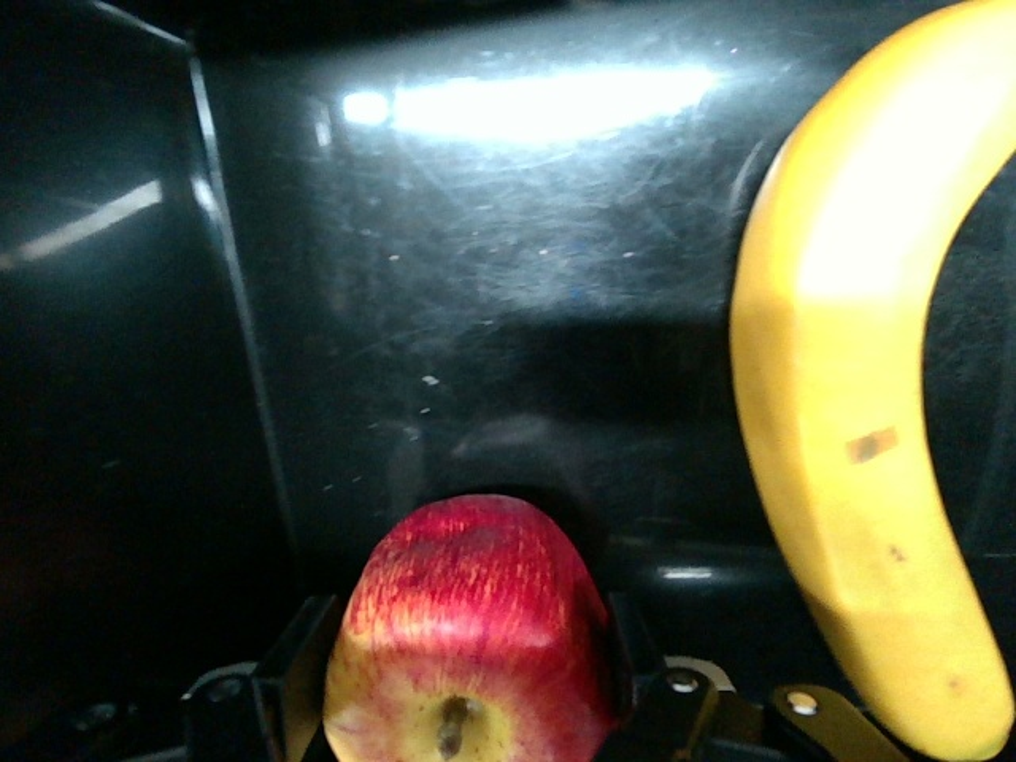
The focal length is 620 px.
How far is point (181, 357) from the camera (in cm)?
15.8
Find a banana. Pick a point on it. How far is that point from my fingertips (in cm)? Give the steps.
Where the fingertips would meet: at (474, 620), depth ≈ 16.4 cm
Banana: at (869, 191), depth ≈ 12.3 cm
Ahead = object depth − fingertip depth = 12.3 − 16.4 = -4.1 cm
Right of the fingertips ≈ 8.2 cm
Down from the fingertips ≈ -10.2 cm
Straight-line distance = √(ahead² + right² + down²) = √((-4.1)² + 8.2² + (-10.2)²) = 13.7 cm
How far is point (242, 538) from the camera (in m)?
0.18
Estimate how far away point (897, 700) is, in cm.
15.3
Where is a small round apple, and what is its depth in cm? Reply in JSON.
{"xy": [470, 651], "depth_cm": 12.6}
